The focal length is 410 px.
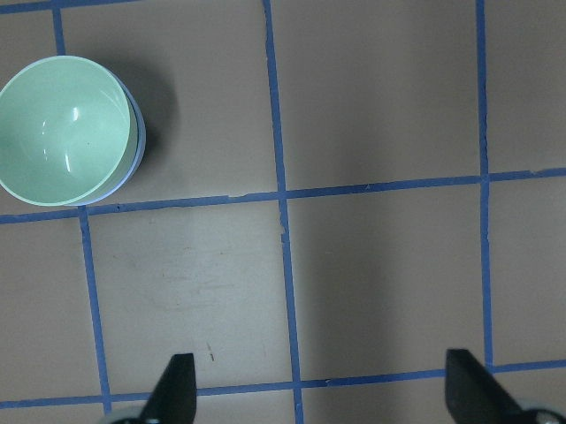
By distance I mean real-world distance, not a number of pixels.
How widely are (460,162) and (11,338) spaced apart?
1.920 ft

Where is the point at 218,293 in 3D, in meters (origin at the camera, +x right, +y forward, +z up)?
(-0.083, 0.497, -0.100)

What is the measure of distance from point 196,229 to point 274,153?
0.426 feet

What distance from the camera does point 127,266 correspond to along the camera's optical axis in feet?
1.621

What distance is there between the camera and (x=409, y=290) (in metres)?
0.497

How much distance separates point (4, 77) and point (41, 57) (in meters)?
0.049

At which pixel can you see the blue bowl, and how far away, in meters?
[138,146], 0.426 meters

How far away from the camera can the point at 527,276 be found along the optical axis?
0.495m

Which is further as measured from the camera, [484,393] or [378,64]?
[378,64]

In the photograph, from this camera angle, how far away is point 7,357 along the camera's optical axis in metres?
0.505

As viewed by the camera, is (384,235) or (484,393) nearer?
(484,393)

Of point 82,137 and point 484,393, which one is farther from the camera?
point 82,137

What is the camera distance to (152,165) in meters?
0.483

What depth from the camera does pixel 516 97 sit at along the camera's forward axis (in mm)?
473

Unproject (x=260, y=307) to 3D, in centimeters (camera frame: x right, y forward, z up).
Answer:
(-3.2, 49.9, -11.8)

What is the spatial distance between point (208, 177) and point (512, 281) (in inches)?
15.27

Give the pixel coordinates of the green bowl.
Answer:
(62, 128)

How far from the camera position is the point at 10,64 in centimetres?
47.0

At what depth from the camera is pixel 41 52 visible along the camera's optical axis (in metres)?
0.469
